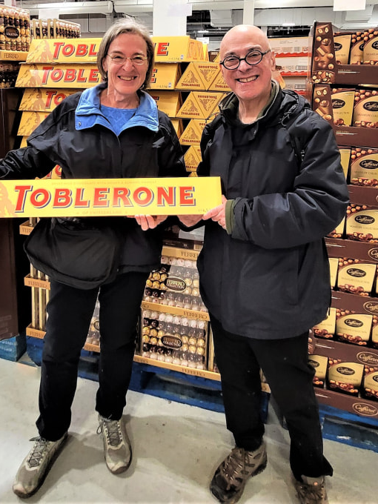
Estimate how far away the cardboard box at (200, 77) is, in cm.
262.1
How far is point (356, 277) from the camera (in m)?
2.357
